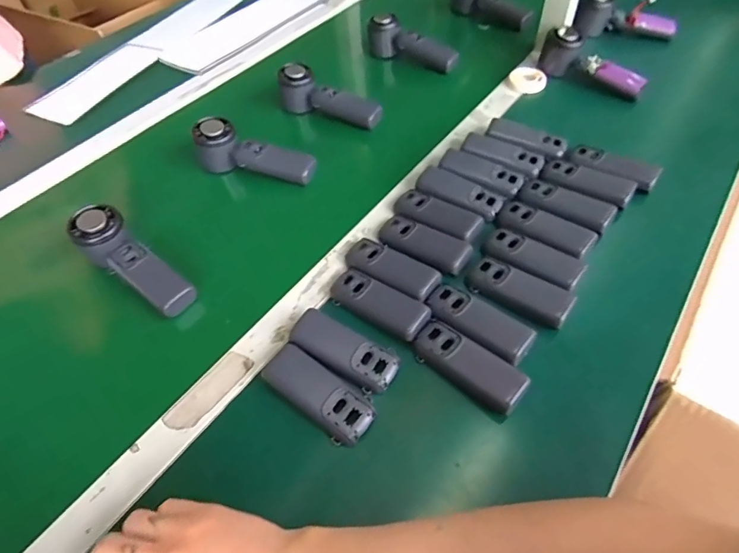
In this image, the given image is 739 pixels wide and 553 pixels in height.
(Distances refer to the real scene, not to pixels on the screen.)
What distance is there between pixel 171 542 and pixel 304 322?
0.203 metres

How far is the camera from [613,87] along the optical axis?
0.646m

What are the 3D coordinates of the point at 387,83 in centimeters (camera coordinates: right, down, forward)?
(3.3, -35.6, 81.8)

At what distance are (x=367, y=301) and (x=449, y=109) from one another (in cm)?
57.8

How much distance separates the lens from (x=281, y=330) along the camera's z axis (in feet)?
1.464

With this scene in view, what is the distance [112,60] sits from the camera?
80.6 centimetres

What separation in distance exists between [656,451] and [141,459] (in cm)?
45.4

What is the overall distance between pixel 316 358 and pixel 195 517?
15.4 cm

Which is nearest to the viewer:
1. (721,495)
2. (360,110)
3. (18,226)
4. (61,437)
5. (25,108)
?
(721,495)

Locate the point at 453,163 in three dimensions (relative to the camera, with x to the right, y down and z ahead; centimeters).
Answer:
(10.5, -14.2, 55.7)

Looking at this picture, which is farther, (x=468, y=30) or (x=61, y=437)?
(x=468, y=30)

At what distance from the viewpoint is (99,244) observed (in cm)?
48.5

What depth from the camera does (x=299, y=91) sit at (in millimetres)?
659

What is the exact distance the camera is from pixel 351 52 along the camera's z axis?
0.996 metres

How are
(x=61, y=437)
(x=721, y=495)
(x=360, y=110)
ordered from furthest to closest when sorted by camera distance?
(x=360, y=110)
(x=61, y=437)
(x=721, y=495)

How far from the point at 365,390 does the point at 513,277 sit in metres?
0.188

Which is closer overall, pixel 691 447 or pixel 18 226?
pixel 691 447

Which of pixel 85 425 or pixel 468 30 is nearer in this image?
pixel 85 425

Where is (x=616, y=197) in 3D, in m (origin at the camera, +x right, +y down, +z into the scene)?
(0.283, -0.091, 0.508)

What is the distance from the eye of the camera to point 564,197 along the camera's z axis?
1.707 ft

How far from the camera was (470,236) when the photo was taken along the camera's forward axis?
484 mm

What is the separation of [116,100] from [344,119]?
0.426 m

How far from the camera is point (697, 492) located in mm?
387
